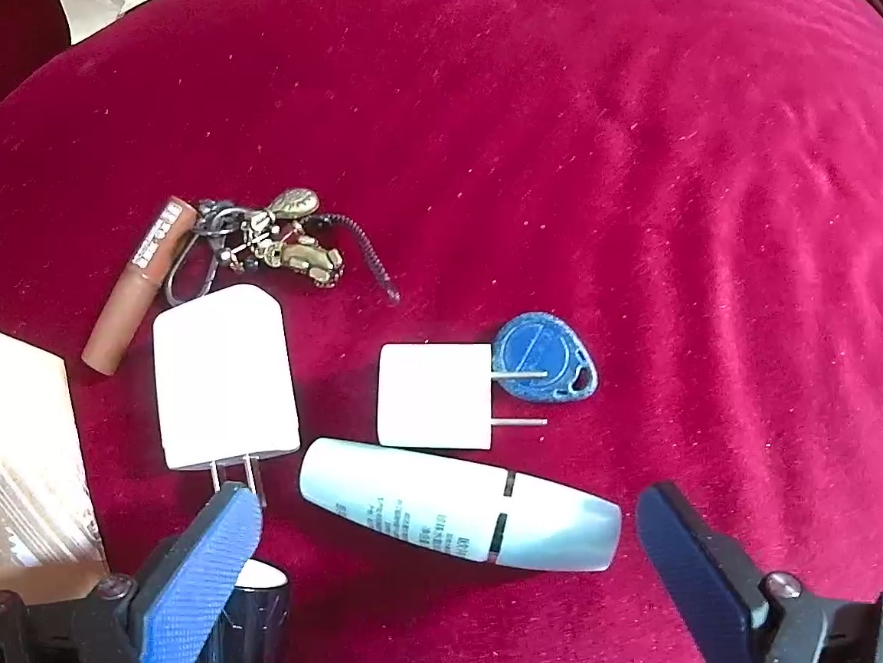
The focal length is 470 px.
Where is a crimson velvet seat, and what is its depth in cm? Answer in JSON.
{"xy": [615, 142], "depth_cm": 16.2}
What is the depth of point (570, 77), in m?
0.170
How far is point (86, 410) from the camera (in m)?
0.148
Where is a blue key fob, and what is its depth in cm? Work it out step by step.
Pixel: (542, 360)
Endpoints: (544, 312), (544, 403)
Span in pixels = 403 − 312 = 91 px
True span ≈ 2.8 cm
Distance from the camera = focal length × true span / span in pixels = 470 × 2.8 / 91 = 14.5 cm
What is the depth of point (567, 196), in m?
0.157
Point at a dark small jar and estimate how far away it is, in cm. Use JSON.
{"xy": [251, 625], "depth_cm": 10.1}
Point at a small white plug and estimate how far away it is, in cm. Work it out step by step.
Pixel: (435, 395)
Endpoints: (460, 448), (462, 344)
Span in pixels = √((462 − 460)² + (448 − 344)²) = 104 px
True span ≈ 2.7 cm
Distance from the camera = focal length × true span / span in pixels = 470 × 2.7 / 104 = 12.2 cm
